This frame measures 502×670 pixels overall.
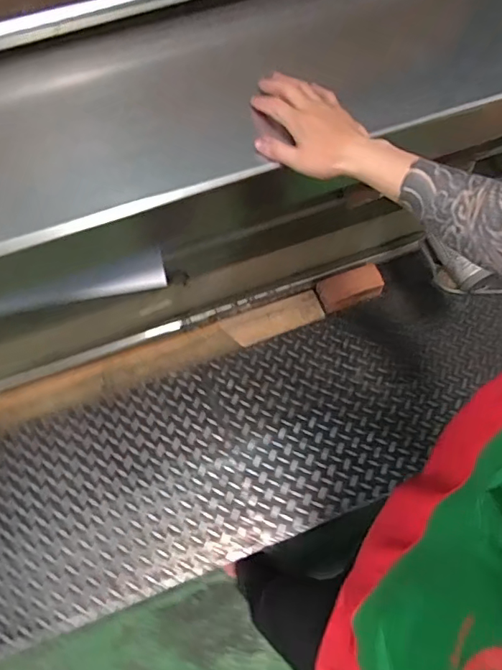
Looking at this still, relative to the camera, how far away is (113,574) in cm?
115.6

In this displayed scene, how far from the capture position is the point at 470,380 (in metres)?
1.321

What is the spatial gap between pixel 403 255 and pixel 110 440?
36.08 inches

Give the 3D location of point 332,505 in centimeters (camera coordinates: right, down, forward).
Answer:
(19.6, 41.0, 121.3)

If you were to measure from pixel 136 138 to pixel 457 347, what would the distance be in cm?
102.5

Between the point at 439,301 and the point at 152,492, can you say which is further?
the point at 439,301

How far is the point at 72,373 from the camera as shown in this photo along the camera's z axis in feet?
4.226

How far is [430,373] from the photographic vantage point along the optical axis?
1334 millimetres

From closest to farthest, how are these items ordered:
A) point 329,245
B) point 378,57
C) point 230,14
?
point 230,14 → point 378,57 → point 329,245

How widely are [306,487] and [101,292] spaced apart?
718 millimetres

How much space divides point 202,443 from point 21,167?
77.5 centimetres

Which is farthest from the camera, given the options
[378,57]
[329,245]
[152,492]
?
[329,245]

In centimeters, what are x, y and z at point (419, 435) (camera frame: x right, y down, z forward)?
(42.5, 25.4, 126.7)

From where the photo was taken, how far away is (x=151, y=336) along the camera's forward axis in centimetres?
132.9

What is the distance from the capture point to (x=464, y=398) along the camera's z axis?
1296 millimetres

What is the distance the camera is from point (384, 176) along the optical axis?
600 mm

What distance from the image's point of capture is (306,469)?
4.073 ft

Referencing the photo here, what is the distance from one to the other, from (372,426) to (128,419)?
0.620 meters

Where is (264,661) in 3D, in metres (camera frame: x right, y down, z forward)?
(0.039, 0.920, 1.430)

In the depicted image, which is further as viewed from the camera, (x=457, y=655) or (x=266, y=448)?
(x=266, y=448)

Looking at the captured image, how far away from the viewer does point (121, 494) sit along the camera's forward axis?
121.2 centimetres

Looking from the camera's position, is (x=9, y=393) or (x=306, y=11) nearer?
(x=306, y=11)

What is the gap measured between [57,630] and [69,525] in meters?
0.215
